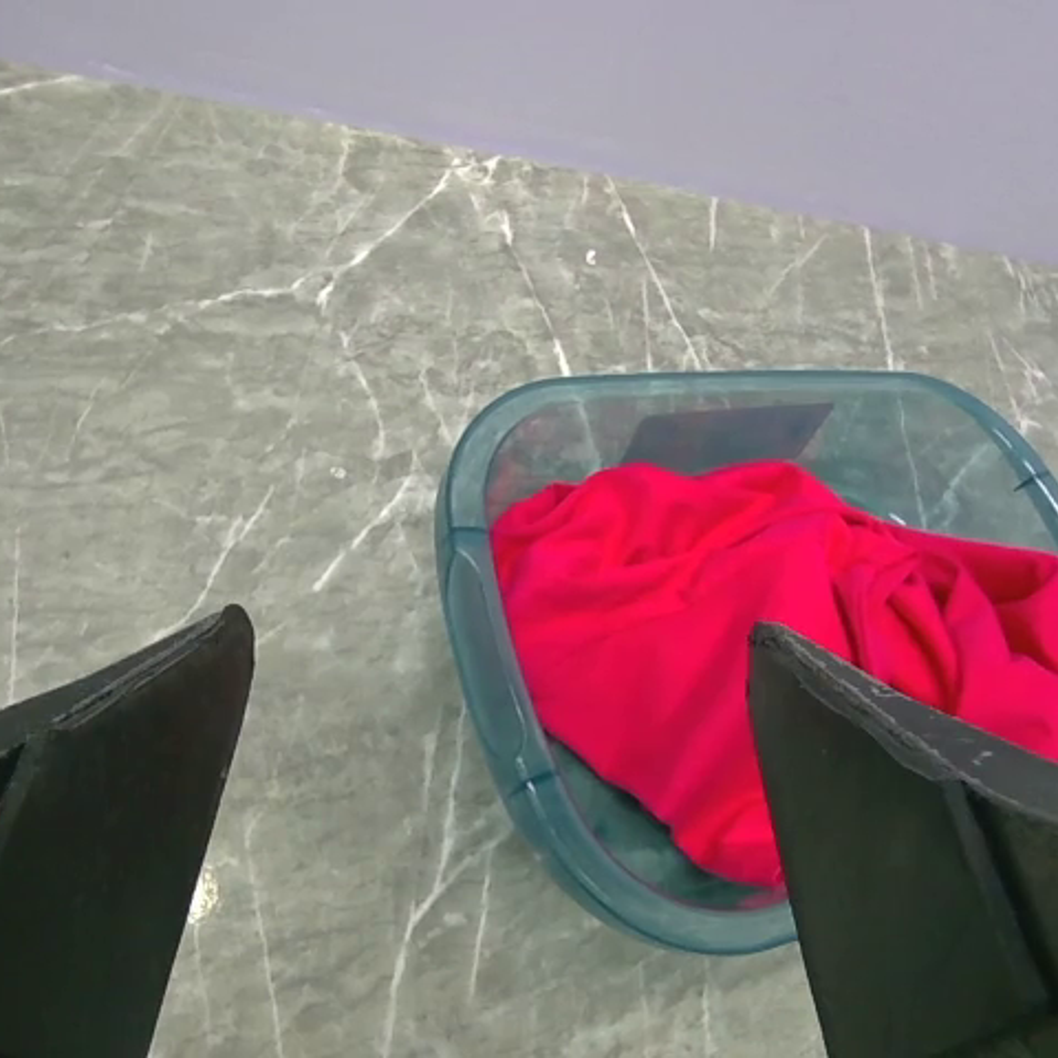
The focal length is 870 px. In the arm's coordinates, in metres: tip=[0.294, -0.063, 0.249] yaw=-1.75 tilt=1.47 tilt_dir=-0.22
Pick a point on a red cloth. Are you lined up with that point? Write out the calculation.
Red cloth: pixel (638, 571)
Going straight down, the gripper lands at: (315, 890)
Error right in the picture ≈ 0.129 m
Error up in the picture ≈ 0.150 m
Picture right, in the arm's axes = (cos(yaw), sin(yaw)) = (cos(-1.75), sin(-1.75)) = (-0.178, -0.984)
Picture up, in the arm's axes = (-sin(yaw), cos(yaw)) = (0.984, -0.178)
Move = error right * picture right + error up * picture up = 0.129 * (-0.178, -0.984) + 0.150 * (0.984, -0.178) = (0.125, -0.154) m
Target = tip + move = (0.294, -0.063) + (0.125, -0.154) = (0.419, -0.217) m
Length of the move = sqrt(0.125^2 + (-0.154)^2) = 0.198 m
Lined up (within 0.02 m)? 0.198 >= 0.02, so no
